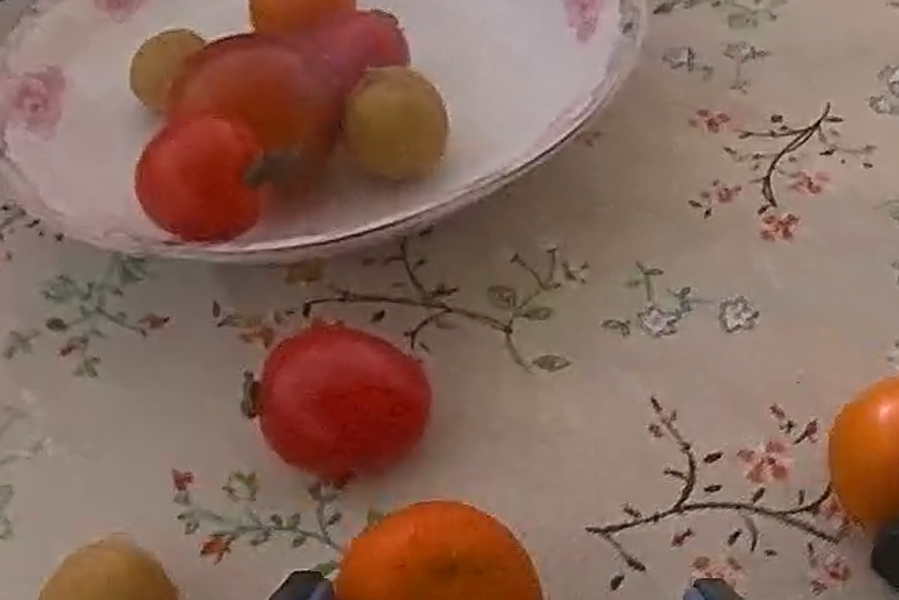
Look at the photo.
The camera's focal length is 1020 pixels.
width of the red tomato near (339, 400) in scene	3.4 cm.
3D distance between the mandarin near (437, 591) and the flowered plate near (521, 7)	19.6 cm.
